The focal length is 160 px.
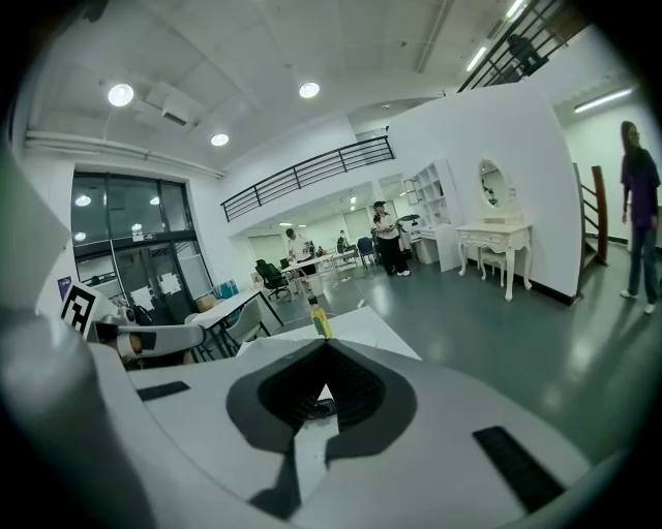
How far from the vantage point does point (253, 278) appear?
6.021 metres

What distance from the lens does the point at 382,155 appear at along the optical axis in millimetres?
3988

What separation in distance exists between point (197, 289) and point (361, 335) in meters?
5.449

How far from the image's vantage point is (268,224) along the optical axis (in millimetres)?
5691

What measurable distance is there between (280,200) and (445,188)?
4.396 m

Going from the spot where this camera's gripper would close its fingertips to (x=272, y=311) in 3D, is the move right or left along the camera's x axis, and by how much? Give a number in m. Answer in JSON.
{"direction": "left", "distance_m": 0.932}

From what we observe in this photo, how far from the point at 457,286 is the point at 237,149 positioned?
23.205ft

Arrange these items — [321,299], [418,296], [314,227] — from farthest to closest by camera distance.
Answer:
[314,227], [321,299], [418,296]

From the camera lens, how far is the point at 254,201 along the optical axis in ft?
16.092

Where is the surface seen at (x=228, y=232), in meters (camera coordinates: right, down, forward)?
(-3.898, -1.193, 5.310)

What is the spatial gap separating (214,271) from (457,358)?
6028 mm

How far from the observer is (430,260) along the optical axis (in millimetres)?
2871

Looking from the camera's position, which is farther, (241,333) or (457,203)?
(457,203)

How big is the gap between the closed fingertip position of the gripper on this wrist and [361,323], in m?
0.640

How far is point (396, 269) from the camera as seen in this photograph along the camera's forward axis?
305.0 centimetres

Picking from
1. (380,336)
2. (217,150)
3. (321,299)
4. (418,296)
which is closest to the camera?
(380,336)

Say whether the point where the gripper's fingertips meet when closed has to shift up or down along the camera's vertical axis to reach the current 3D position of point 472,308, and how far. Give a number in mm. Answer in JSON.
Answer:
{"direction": "down", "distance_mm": 443}

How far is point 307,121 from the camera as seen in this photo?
3.935 metres

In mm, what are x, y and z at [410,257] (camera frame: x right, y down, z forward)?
(1953, -158, 3605)

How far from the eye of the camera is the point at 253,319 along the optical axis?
1572mm

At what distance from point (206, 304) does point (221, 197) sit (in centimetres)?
405.3

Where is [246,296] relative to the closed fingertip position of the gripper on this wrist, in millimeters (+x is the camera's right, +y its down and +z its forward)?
(-1249, 425, 2063)

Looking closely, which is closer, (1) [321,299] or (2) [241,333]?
(2) [241,333]

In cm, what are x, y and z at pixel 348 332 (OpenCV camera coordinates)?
(7.7, 29.9, 65.6)

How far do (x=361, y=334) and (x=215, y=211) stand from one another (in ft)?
21.299

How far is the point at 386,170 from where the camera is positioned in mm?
3904
